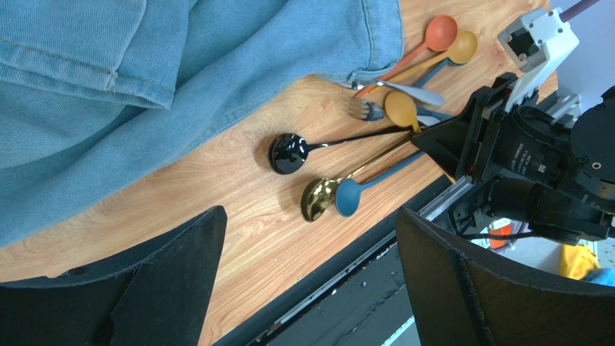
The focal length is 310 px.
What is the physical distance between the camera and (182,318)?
0.326ft

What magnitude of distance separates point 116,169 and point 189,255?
157 millimetres

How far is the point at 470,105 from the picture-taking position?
0.956 ft

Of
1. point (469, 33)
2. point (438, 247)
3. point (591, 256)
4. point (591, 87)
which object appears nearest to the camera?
point (438, 247)

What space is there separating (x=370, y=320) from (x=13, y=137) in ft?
1.274

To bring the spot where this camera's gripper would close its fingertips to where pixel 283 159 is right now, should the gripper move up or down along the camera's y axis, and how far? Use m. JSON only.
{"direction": "up", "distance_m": 0.034}

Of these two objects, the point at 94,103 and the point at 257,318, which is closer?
the point at 94,103

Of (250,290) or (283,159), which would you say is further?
(250,290)

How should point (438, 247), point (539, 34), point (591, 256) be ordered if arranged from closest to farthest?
point (438, 247), point (539, 34), point (591, 256)

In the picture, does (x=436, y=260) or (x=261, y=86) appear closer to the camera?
(x=436, y=260)

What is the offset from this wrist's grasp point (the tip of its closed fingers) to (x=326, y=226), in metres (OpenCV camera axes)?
(0.017, 0.037, 0.201)

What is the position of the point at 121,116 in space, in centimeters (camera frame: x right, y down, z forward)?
(-14.5, -4.5, 23.5)

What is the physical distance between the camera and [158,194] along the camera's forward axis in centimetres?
26.2

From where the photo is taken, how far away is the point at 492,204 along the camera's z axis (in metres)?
0.471

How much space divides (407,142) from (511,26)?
0.556 feet

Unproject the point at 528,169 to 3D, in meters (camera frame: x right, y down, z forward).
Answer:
(0.194, -0.006, 0.276)

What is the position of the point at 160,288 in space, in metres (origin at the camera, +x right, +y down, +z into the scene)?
(-0.041, 0.031, 0.085)

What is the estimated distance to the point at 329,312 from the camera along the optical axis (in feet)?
1.202

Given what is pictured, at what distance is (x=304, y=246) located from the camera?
1.116 feet

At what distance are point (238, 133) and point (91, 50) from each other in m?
0.124

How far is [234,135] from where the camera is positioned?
28.7 cm

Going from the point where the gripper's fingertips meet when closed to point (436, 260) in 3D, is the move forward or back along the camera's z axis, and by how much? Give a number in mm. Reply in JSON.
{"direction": "back", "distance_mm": 50}

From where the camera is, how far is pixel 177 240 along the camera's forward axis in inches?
3.83

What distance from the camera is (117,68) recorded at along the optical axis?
20.2 cm

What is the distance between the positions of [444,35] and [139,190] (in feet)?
1.252

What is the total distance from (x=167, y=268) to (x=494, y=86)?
32.8cm

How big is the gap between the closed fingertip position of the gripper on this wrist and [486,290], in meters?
0.089
